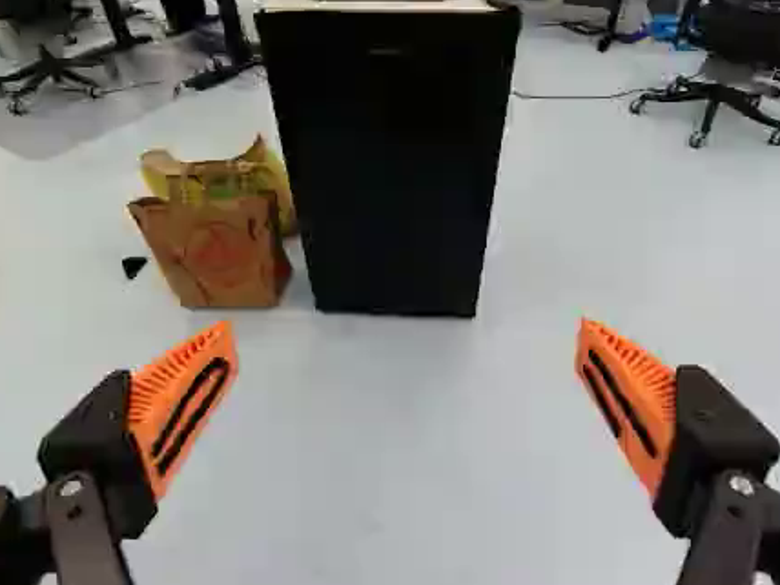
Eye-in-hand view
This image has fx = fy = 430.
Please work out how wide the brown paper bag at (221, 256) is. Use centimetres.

Maybe 33.4 cm.

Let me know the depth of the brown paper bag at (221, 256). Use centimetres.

It's 117.2 cm away.

